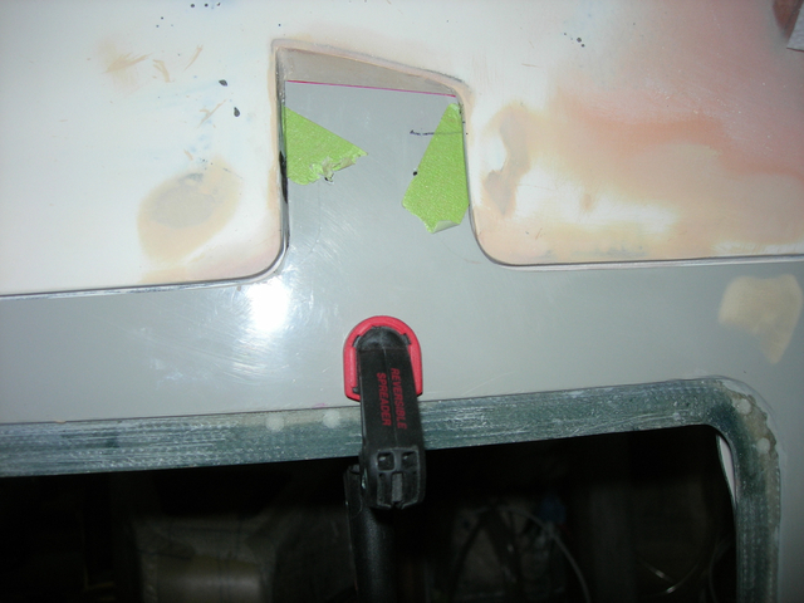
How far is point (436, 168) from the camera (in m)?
0.497
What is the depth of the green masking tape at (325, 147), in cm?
49.2
